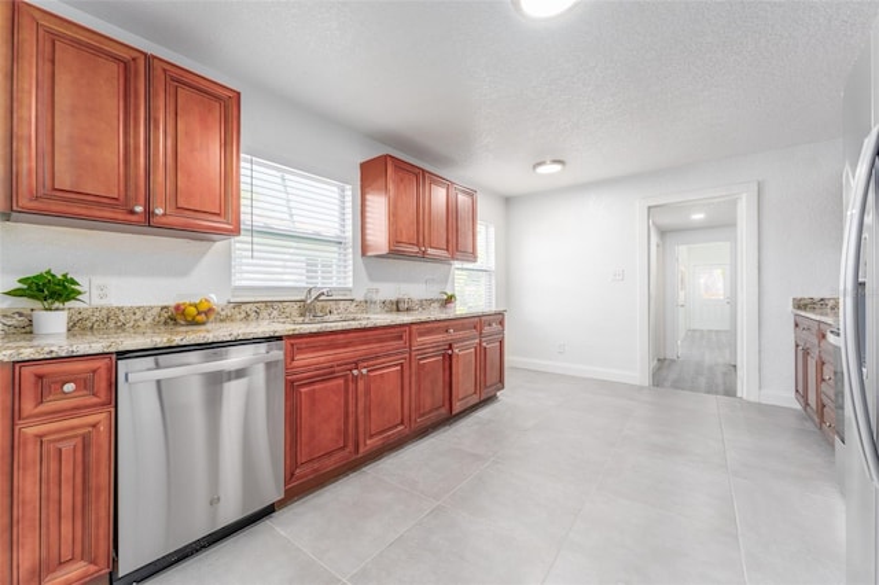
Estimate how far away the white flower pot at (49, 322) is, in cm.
155.9
